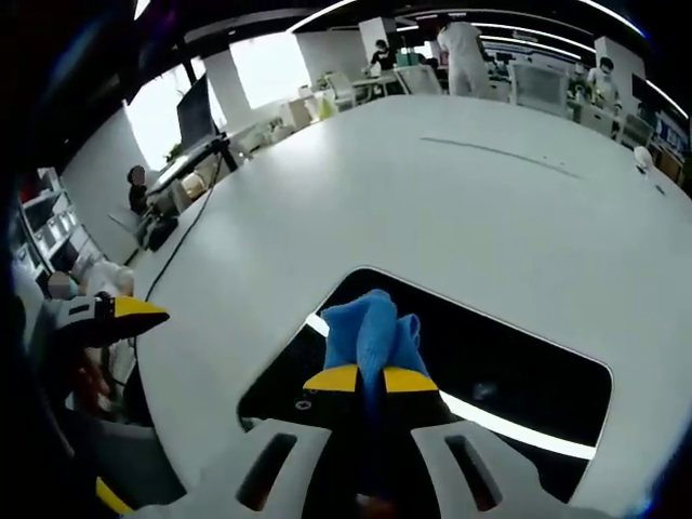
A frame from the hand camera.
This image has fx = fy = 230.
### What depth does the camera see the spot at pixel (505, 226) at? [inches]
7.2

### Tell me the distance from the viewpoint to the spot at pixel (373, 310). [inches]
4.6

### What's the z-distance of the spot at pixel (297, 183) from the camera? [inches]
13.2

### Can you tell how much farther the camera is from the spot at pixel (474, 120) than from the spot at pixel (408, 281)? [inches]
9.9

### How far back from the lens is the spot at pixel (324, 337)? [inches]
5.9

### Kindly provide the distance between the spot at pixel (474, 120) and the spot at pixel (373, 310). [inches]
21.4

### Camera-to-spot at pixel (356, 154) range? [inches]
14.4

